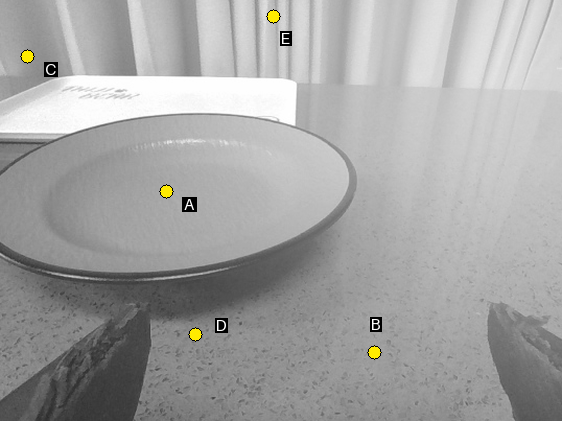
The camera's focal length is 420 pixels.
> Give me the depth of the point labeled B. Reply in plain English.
The photo places the point labeled B at a depth of 7.7 inches.
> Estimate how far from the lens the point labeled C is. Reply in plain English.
Judging by eye, the point labeled C is 28.9 inches from the camera.
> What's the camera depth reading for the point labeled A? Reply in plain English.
The point labeled A sits 12.0 inches from the camera.
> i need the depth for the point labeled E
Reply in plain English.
From the lens, the point labeled E is about 25.7 inches away.
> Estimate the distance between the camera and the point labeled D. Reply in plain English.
From the viewpoint of this photo, the point labeled D is 8.0 inches away.
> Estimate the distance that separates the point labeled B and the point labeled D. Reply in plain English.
The direct distance between the point labeled B and the point labeled D works out to 3.4 inches.
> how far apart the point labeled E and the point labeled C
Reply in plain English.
The Euclidean distance from the point labeled E to the point labeled C measures 17.6 inches.
